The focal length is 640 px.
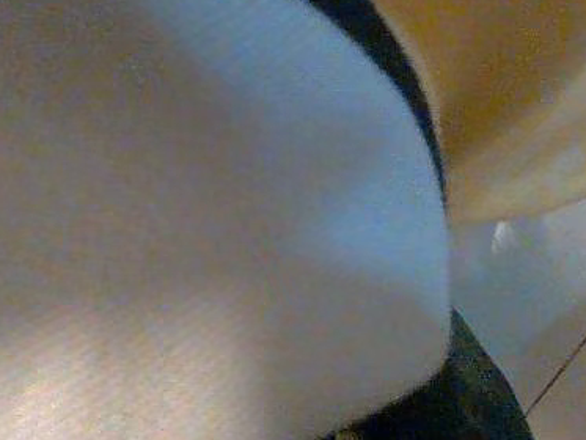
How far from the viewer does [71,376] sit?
5.3cm

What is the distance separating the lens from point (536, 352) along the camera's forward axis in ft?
1.887

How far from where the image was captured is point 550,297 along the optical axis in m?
0.578

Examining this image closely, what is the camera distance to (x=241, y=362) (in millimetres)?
55

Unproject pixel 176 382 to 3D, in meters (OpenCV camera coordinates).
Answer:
(-0.010, 0.014, 0.054)

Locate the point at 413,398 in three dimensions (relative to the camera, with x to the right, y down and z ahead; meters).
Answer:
(0.012, 0.018, 0.066)

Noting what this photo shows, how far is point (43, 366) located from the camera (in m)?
0.054

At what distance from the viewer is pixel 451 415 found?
0.066m

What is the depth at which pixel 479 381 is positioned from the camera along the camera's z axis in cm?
7.0

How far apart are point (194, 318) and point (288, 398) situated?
1.1 cm

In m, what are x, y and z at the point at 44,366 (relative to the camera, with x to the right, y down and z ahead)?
(-0.021, 0.012, 0.054)

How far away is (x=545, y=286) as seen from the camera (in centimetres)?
57.9

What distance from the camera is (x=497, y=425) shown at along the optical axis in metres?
0.067
